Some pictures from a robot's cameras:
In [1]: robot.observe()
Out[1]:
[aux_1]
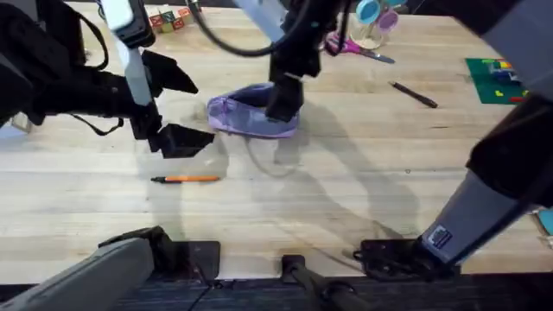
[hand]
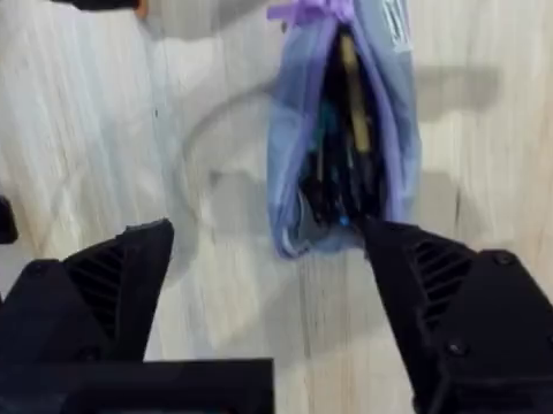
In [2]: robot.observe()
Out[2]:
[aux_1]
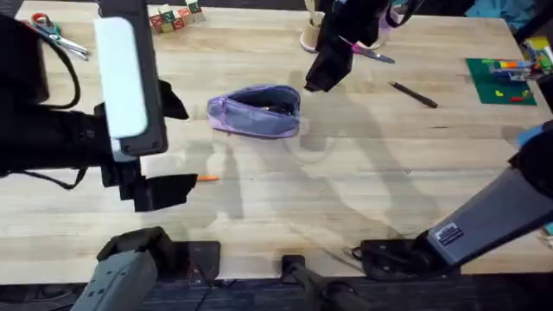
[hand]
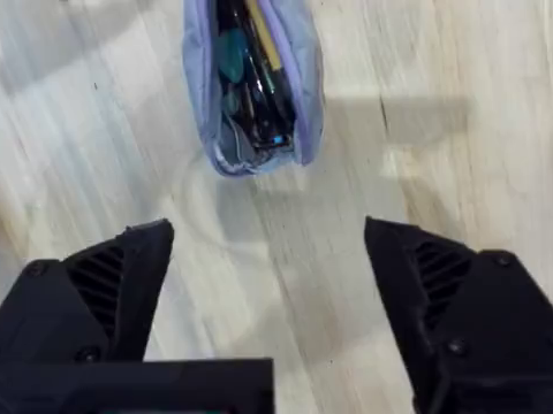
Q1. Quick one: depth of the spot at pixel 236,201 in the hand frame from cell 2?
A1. The distance from the camera to the spot at pixel 236,201 in the hand frame from cell 2 comes out to 40.4 centimetres.

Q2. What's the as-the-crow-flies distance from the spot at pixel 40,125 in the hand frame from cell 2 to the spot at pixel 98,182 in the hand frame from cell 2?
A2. distance from the spot at pixel 40,125 in the hand frame from cell 2 to the spot at pixel 98,182 in the hand frame from cell 2 is roughly 7.6 centimetres

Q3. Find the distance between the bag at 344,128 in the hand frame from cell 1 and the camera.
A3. In camera coordinates, the bag at 344,128 in the hand frame from cell 1 has a depth of 30.2 centimetres.

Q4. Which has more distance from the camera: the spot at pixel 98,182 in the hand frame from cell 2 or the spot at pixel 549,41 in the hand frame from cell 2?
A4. Measured from the camera, the farther of the spot at pixel 549,41 in the hand frame from cell 2 and the spot at pixel 98,182 in the hand frame from cell 2 is the spot at pixel 98,182 in the hand frame from cell 2.

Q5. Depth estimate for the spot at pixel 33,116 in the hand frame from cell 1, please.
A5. The distance from the camera to the spot at pixel 33,116 in the hand frame from cell 1 is 36.7 centimetres.

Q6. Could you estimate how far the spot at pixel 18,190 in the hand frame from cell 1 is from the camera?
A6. From the lens, the spot at pixel 18,190 in the hand frame from cell 1 is about 39.2 centimetres away.

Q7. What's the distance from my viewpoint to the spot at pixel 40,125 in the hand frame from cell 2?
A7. Measured from the camera, the spot at pixel 40,125 in the hand frame from cell 2 is 39.6 centimetres away.

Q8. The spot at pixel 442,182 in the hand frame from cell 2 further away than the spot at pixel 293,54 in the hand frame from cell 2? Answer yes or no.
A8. Yes

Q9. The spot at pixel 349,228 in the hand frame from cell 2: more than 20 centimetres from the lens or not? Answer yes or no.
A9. Yes

